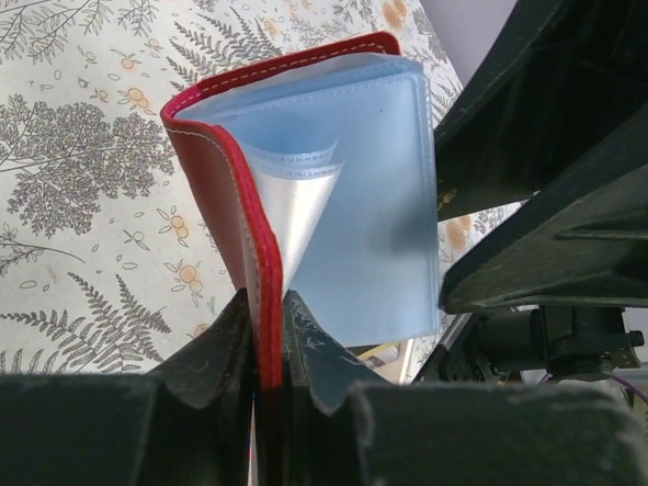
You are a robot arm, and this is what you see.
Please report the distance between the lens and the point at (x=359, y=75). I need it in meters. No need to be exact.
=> 0.12 meters
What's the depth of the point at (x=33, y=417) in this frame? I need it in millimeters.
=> 30 millimeters
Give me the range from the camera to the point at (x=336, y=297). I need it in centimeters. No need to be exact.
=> 15 centimeters
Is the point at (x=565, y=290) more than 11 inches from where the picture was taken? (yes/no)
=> no
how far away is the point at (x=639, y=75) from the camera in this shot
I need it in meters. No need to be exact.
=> 0.15 meters
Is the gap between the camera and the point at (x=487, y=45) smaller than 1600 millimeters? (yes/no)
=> yes
